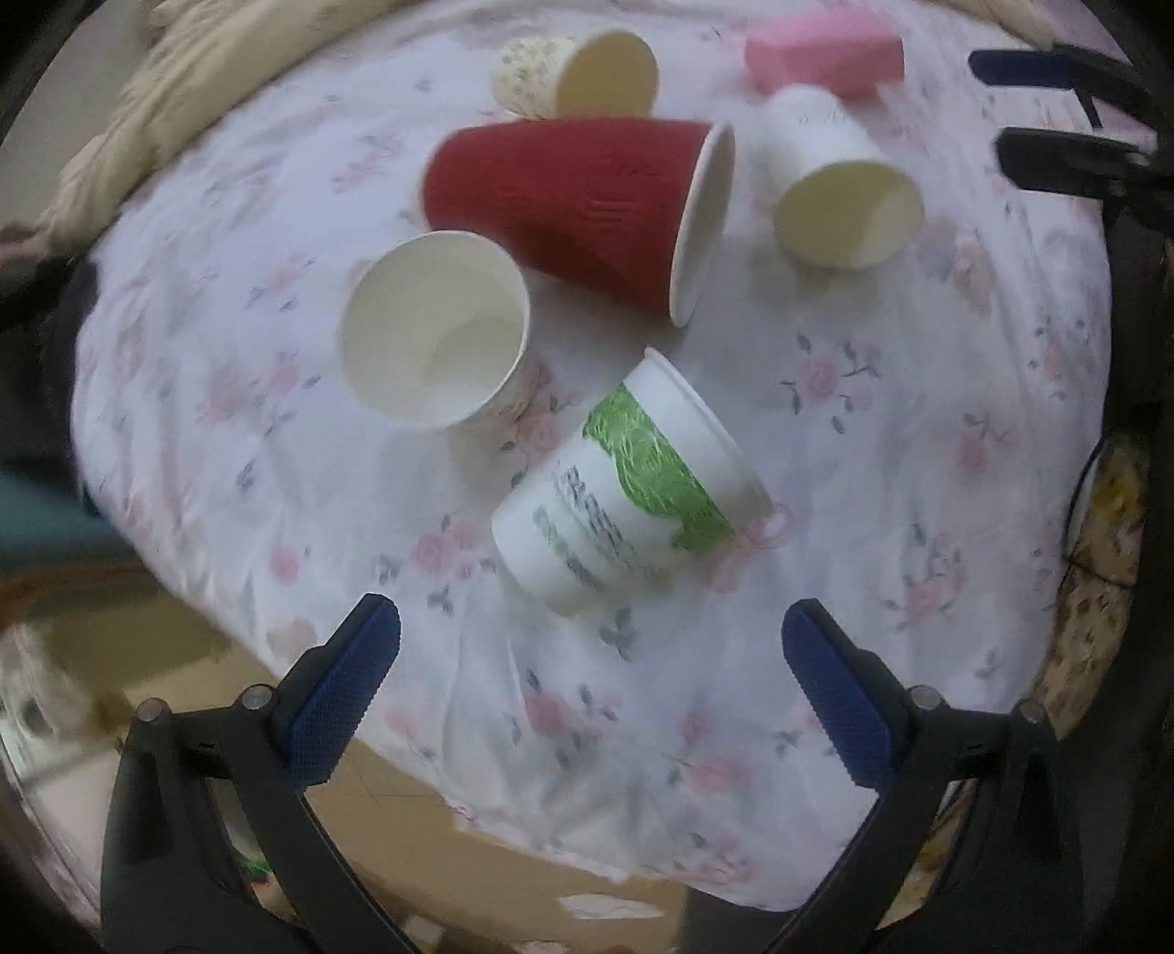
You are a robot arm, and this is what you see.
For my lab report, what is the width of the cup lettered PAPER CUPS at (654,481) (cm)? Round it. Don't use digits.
five centimetres
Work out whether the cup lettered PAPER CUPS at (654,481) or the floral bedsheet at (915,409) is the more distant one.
the floral bedsheet
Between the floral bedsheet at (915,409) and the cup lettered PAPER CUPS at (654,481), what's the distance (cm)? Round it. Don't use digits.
fifteen centimetres
